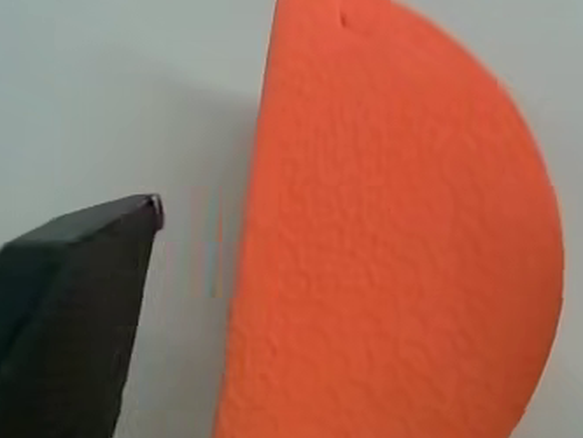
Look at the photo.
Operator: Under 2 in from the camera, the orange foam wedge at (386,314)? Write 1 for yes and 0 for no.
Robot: 0
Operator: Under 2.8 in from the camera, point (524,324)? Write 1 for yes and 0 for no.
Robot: 0
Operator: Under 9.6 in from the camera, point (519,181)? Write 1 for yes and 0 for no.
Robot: 1
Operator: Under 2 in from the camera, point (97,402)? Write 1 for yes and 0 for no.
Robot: 0
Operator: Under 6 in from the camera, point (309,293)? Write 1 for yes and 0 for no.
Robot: 1
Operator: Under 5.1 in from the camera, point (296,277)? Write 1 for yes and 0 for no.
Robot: 1
